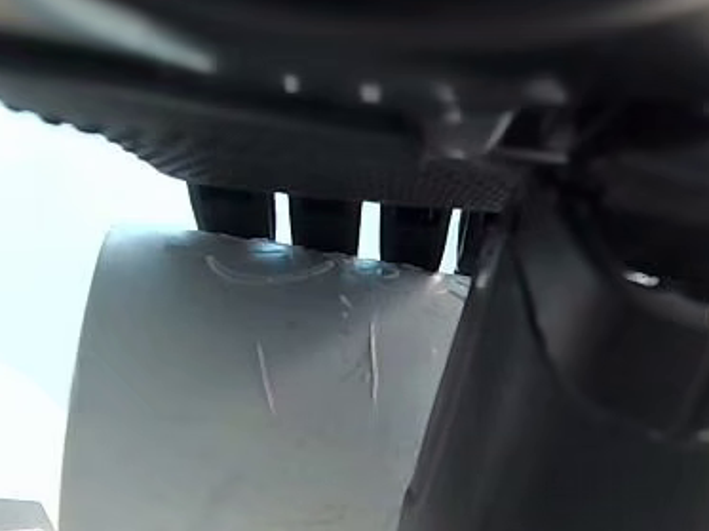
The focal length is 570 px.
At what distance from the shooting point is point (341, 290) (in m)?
0.091

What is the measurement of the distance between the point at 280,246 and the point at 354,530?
0.046 m

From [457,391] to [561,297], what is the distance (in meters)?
0.020

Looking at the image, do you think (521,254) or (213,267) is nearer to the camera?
(521,254)

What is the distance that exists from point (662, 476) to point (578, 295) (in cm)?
2.0

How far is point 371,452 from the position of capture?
0.270ft

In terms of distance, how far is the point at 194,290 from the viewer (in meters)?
0.090

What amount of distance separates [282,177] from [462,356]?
0.105 feet

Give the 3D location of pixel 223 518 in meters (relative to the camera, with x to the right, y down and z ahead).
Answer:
(-0.019, 0.037, 0.083)

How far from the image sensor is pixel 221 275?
0.092 metres

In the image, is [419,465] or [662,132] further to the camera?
[419,465]

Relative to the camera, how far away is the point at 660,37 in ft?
0.152

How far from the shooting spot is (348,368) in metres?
0.086

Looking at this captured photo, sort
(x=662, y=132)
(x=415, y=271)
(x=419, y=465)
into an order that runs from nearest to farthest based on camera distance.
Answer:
(x=662, y=132)
(x=419, y=465)
(x=415, y=271)

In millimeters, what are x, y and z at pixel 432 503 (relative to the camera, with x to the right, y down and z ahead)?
(9, 29, 67)

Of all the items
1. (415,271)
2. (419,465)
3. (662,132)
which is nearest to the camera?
(662,132)

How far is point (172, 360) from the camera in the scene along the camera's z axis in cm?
8.5

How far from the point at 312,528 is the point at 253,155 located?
0.052m

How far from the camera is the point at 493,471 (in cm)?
5.8

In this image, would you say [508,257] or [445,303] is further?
[445,303]

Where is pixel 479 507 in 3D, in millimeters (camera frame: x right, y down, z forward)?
(13, 26, 59)

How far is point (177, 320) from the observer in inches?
3.45
